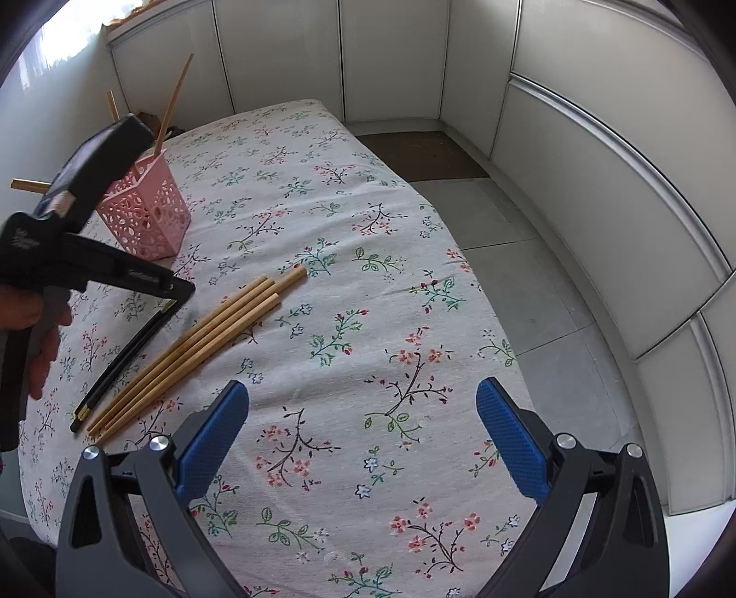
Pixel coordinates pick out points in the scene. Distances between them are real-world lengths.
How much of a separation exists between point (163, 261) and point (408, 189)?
11.35 inches

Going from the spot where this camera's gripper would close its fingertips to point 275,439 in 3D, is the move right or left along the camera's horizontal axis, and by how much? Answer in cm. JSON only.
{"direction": "left", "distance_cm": 5.7}

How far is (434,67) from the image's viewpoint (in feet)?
2.508

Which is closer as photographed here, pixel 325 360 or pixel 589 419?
pixel 325 360

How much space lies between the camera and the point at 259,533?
0.407 feet

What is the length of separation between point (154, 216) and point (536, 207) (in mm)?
832

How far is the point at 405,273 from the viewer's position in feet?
0.755

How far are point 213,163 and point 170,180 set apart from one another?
152mm

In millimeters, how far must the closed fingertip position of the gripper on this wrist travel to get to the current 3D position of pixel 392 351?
66

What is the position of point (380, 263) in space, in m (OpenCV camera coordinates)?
(0.014, -0.034, 0.237)

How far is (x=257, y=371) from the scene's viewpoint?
0.187 meters

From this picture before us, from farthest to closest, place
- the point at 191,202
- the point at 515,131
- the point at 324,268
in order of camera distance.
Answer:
the point at 515,131 > the point at 191,202 > the point at 324,268

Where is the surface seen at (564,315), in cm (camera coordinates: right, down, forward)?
(48.2, 2.7, 55.5)

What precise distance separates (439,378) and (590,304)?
629 mm

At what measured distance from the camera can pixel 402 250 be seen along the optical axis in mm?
243

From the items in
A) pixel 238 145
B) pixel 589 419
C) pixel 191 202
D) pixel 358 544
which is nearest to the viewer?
pixel 358 544

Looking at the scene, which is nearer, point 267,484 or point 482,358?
point 267,484

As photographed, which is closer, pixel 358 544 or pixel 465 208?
pixel 358 544

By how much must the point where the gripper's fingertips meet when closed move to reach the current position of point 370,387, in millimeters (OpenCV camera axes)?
(4, 17, 50)

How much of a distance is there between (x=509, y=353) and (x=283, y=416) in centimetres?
16.4

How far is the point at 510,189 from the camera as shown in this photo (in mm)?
753

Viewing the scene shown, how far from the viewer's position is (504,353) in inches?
7.35

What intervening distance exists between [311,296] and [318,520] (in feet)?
0.532

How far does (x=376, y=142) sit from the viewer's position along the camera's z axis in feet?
3.262

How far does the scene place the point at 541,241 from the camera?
2.251ft

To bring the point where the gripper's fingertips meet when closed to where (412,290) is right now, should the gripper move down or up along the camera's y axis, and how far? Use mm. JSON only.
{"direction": "up", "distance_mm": 48}

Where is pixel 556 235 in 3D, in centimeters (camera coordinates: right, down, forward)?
(51.6, -18.4, 61.4)
